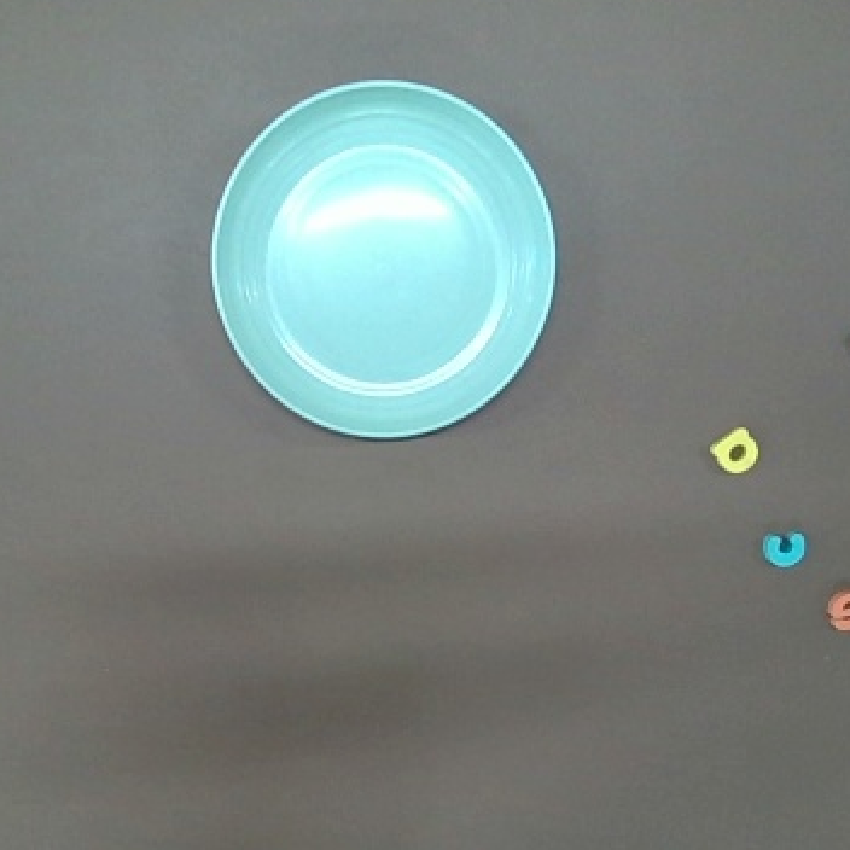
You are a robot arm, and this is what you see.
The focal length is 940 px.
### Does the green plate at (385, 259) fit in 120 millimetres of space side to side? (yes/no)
no

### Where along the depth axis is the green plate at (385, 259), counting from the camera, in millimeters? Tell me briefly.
Maybe 553 millimetres.

